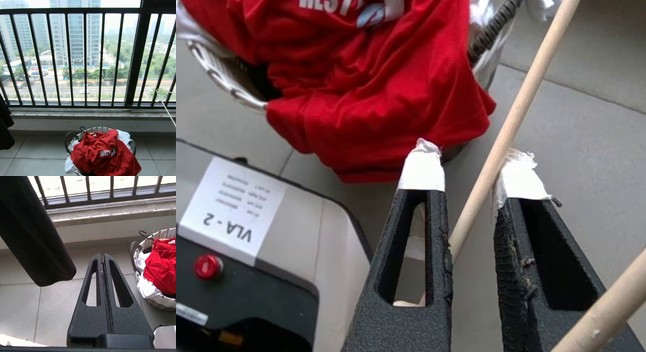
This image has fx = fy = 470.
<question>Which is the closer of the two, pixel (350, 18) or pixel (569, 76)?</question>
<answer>pixel (350, 18)</answer>
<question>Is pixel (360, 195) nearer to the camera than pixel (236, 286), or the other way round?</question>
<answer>pixel (236, 286)</answer>
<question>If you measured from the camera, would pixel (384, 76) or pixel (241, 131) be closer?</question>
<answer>pixel (384, 76)</answer>
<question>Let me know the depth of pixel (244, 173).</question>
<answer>roughly 0.552 metres</answer>
